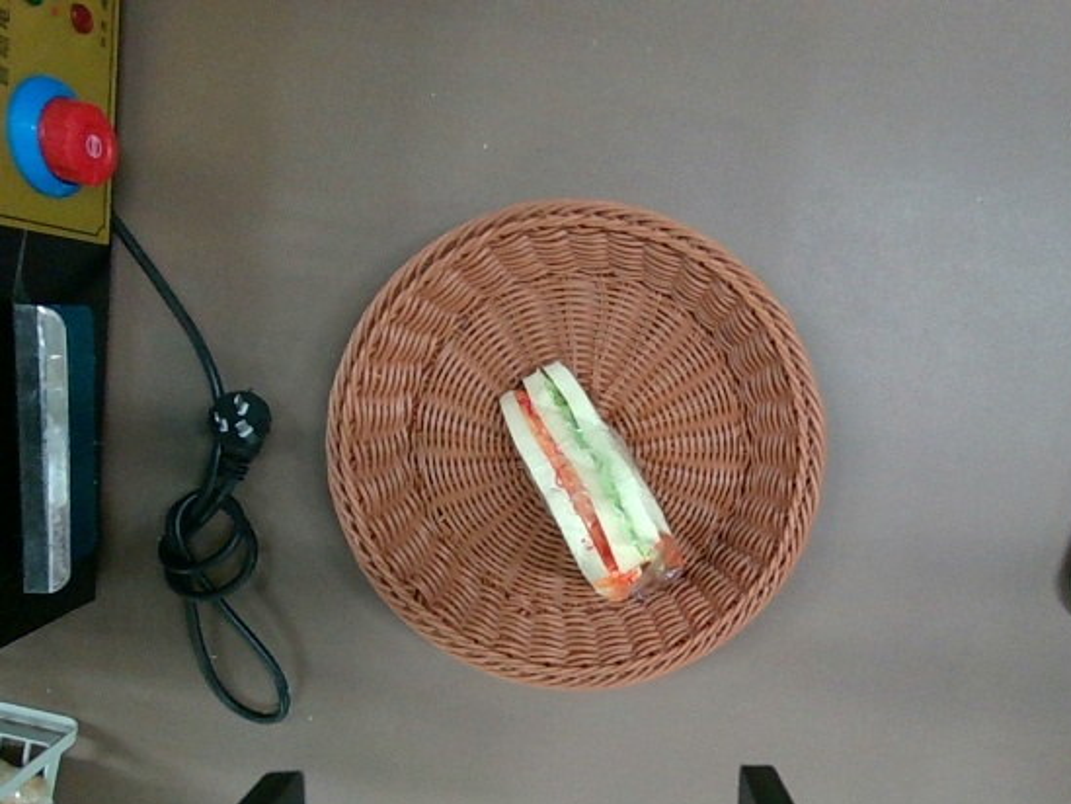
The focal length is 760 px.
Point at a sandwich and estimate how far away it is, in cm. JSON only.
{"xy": [605, 508], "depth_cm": 39.9}
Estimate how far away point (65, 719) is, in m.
0.52
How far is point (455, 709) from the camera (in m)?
0.53
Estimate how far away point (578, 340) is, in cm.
47.5
